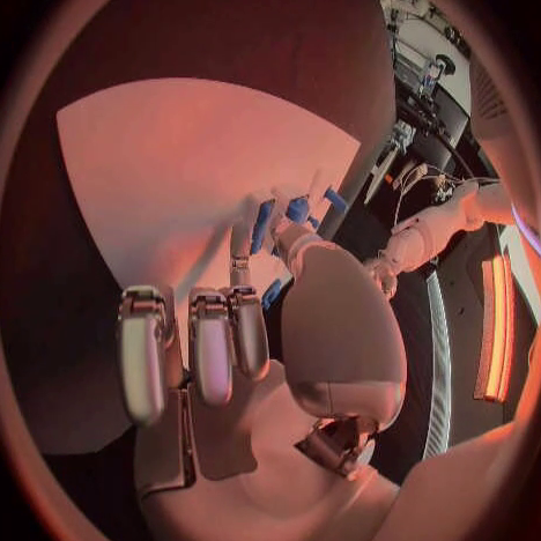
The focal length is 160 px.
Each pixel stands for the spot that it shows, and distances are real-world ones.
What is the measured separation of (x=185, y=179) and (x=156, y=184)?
1.7cm

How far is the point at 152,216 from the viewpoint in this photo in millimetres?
72

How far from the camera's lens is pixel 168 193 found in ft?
0.240

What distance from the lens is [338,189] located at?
0.313 metres

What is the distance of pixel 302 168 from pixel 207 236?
120mm

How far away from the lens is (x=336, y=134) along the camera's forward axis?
169 mm

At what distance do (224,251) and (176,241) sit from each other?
0.055 m

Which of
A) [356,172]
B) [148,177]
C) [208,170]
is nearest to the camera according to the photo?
[148,177]

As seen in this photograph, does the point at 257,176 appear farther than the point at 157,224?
Yes

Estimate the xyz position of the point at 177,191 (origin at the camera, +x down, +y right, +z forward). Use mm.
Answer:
(-37, -54, 77)

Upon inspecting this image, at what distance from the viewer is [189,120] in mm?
58

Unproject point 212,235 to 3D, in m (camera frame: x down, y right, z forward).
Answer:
(-0.023, -0.048, 0.121)

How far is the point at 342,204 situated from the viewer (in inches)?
9.13

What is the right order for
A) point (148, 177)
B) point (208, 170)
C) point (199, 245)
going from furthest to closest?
point (199, 245) > point (208, 170) > point (148, 177)

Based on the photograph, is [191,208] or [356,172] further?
[356,172]

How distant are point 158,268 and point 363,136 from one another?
1.247 feet

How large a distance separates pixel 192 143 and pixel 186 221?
0.137 ft

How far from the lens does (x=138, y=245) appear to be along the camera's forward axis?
2.88 inches

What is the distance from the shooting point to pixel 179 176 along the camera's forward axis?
73mm

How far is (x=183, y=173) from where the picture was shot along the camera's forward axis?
0.242 ft

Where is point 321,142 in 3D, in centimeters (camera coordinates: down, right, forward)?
(-12.1, 6.1, 15.6)

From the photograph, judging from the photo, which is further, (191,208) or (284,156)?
(284,156)

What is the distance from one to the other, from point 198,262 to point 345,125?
0.233 m
